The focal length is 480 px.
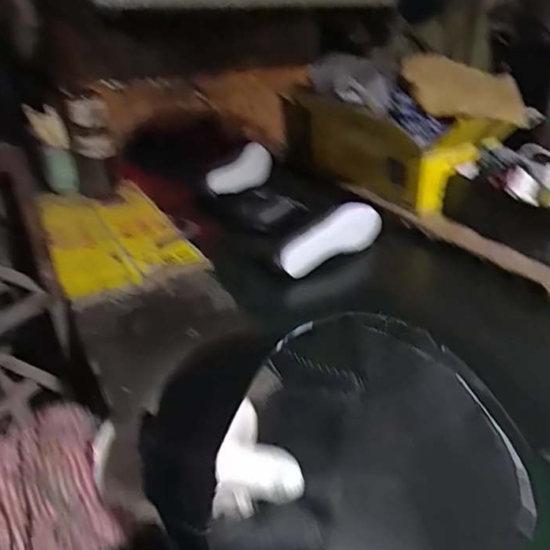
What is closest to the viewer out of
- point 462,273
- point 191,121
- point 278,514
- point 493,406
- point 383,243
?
point 493,406

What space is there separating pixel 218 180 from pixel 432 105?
1.830ft

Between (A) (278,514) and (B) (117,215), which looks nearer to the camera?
(A) (278,514)

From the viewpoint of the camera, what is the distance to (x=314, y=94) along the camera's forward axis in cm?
124.7

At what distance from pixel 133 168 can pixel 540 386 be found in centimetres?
103.8

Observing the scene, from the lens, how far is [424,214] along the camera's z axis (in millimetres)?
1036

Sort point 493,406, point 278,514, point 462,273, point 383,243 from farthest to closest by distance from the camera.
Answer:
point 383,243, point 462,273, point 278,514, point 493,406

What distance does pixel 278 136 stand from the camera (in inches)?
52.31

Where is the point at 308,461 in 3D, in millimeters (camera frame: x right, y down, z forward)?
(23, 126, 326)

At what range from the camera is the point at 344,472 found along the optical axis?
32.2 centimetres

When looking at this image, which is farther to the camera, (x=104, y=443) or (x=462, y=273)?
(x=462, y=273)

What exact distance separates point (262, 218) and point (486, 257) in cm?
44.9

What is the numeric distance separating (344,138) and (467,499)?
3.312 ft

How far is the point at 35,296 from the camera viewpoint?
749 mm

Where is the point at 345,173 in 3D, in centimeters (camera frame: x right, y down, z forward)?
(19.1, -27.4, 130.6)

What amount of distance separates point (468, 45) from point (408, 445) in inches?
73.83

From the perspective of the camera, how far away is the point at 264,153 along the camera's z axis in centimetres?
128.1

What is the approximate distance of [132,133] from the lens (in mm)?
1159

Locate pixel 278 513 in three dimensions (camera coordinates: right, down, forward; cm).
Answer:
(0.3, 15.9, 32.3)

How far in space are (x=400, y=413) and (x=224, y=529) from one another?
0.138m

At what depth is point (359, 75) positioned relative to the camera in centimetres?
117.5

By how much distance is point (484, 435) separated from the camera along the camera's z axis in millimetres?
294

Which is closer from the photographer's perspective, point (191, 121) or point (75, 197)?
point (75, 197)
